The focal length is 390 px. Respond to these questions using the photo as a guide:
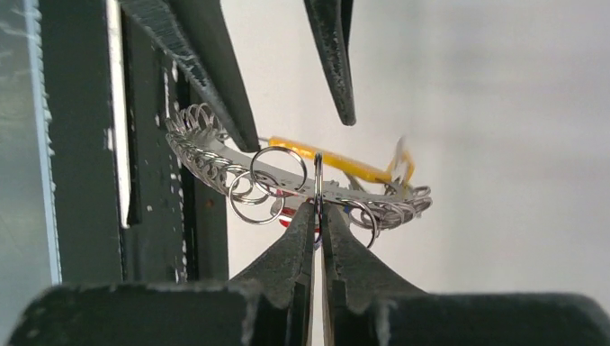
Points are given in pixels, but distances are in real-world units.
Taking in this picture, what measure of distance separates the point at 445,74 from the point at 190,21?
293 mm

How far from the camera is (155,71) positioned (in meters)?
0.355

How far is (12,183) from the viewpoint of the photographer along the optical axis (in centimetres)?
36.9

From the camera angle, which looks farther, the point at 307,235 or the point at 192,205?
the point at 192,205

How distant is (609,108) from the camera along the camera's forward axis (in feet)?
1.178

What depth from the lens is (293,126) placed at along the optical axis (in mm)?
363

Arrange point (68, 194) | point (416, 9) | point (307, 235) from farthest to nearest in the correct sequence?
point (68, 194), point (416, 9), point (307, 235)

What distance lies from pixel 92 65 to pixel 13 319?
10.22 inches

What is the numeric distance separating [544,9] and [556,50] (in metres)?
0.039

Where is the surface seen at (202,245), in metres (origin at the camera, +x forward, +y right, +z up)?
(0.386, -0.100, -0.071)

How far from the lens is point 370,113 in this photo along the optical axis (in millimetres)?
361

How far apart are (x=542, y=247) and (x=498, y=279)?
54 mm

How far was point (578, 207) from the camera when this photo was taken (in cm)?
37.4

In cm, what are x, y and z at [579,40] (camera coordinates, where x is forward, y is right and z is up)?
(35.0, 26.1, 12.5)

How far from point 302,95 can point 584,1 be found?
27.9cm

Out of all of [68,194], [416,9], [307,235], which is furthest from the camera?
[68,194]

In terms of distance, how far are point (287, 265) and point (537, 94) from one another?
365 millimetres

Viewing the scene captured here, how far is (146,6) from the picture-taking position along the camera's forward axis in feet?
0.362

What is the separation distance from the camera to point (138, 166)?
0.368m

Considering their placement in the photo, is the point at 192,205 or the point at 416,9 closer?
the point at 416,9

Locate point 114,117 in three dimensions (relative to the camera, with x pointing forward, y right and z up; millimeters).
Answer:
(359, -174, 51)

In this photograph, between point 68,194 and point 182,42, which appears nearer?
point 182,42

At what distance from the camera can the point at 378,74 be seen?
14.01 inches
